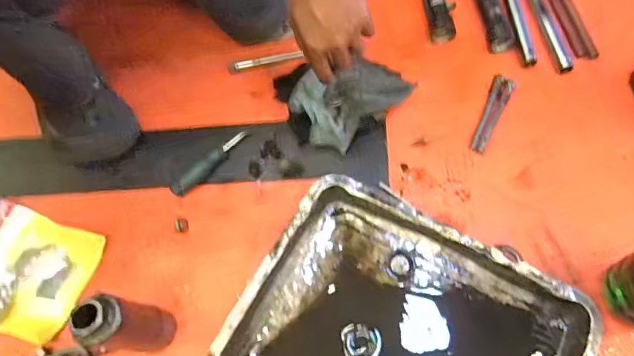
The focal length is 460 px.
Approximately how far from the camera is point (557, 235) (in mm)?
586

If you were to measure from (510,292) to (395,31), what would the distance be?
1.503 ft

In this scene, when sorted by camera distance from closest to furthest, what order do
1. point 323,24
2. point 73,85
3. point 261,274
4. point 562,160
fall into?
point 323,24 → point 261,274 → point 562,160 → point 73,85

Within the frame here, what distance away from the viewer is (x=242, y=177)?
0.694 m

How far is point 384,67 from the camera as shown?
72.6 centimetres

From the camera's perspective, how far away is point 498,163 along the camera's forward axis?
2.094 ft

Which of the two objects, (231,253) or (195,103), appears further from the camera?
(195,103)

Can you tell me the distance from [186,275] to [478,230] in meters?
0.399

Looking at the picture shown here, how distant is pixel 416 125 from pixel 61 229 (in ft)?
1.717

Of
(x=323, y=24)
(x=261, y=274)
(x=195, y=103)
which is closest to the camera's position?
(x=323, y=24)

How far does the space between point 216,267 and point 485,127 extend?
1.430 ft

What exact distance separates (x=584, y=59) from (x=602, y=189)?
0.241 metres

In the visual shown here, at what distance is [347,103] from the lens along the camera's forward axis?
2.244 feet

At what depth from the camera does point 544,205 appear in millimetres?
607

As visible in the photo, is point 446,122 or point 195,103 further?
point 195,103

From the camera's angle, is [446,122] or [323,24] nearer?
[323,24]

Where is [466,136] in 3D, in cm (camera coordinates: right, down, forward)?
(22.5, -6.3, 66.0)

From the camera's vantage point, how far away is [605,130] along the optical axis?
0.641 metres

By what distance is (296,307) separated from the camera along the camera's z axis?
59.2 centimetres

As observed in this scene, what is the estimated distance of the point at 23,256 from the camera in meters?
0.681

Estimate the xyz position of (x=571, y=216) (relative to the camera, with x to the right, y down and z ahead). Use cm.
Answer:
(35.1, 5.3, 59.1)

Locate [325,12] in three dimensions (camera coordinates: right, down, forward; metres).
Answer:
(0.011, -0.171, 0.466)

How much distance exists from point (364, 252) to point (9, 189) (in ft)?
1.923
